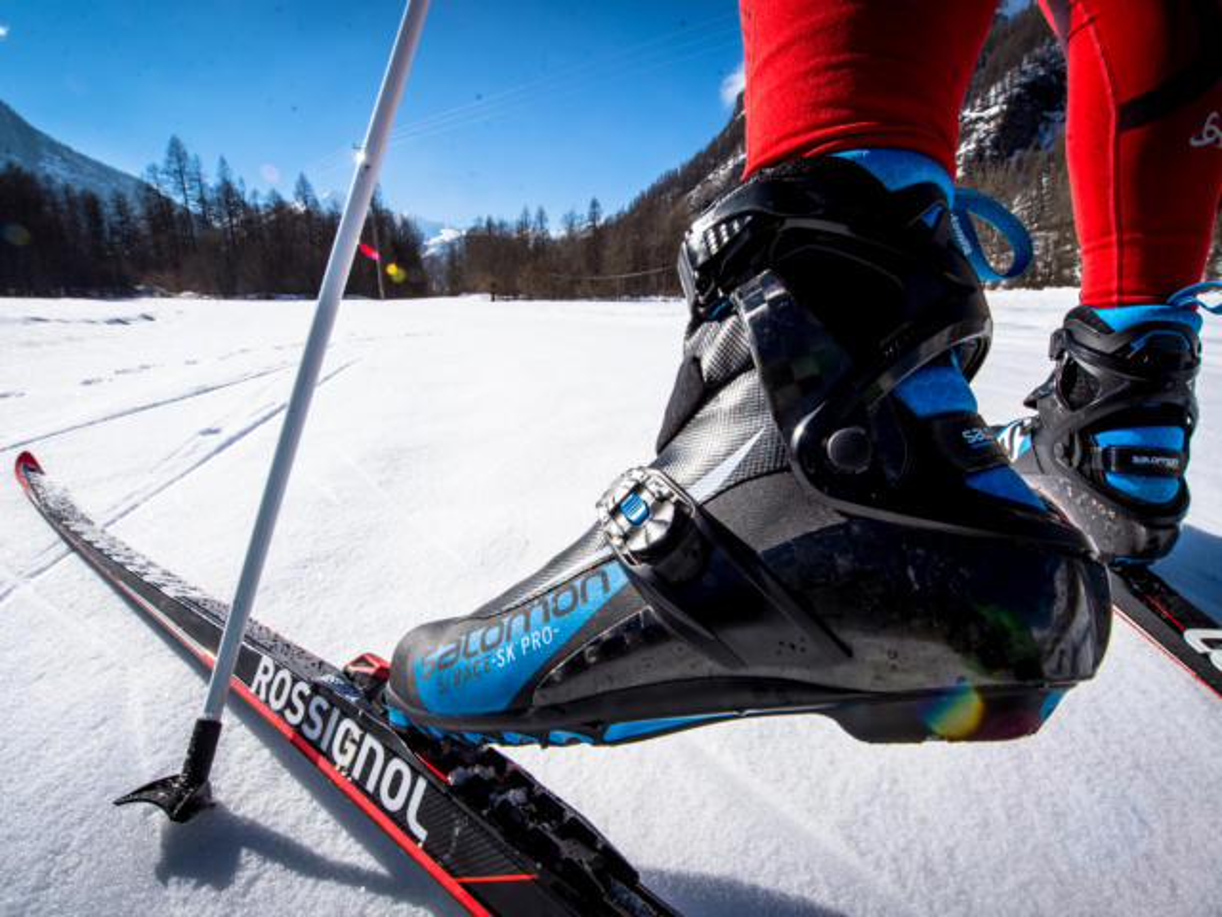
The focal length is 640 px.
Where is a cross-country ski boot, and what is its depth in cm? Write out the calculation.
Pixel: (795, 514)
Edge pixels: (468, 738), (990, 325)
Size in the image = sqrt((990 - 468)**2 + (738 - 325)**2) = 666 px
Physical size ~ 27.4 cm
Distance = focal length * physical size / size in the image = 640 * 27.4 / 666 = 26.3 cm
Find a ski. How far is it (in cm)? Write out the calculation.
Pixel: (1169, 621)
Edge pixels: (1116, 568), (1221, 673)
Size in the image = sqrt((1221 - 1116)**2 + (673 - 568)**2) = 148 px
Physical size ~ 10.9 cm
Distance = focal length * physical size / size in the image = 640 * 10.9 / 148 = 47.1 cm
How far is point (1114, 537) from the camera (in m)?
0.50
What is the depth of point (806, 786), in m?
0.36
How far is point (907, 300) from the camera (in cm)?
26.1
